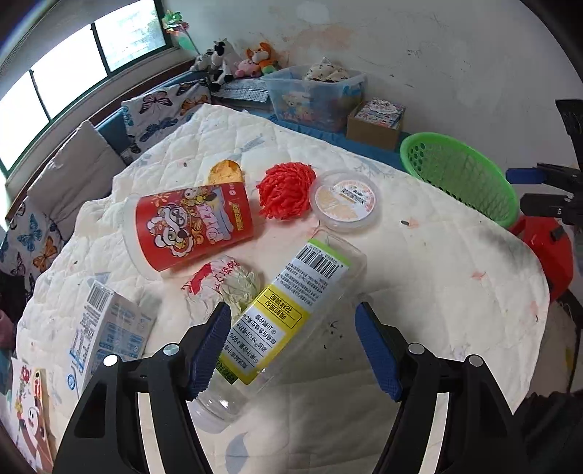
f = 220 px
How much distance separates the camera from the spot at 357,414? approximately 12.8 centimeters
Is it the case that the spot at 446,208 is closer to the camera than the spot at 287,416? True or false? false
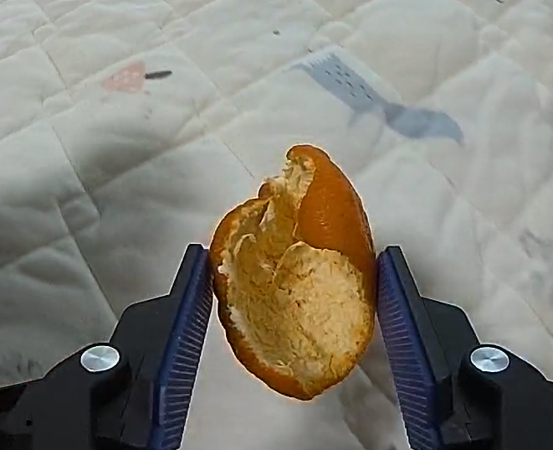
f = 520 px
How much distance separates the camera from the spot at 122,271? approximately 20.1 centimeters
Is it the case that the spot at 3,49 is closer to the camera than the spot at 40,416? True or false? false
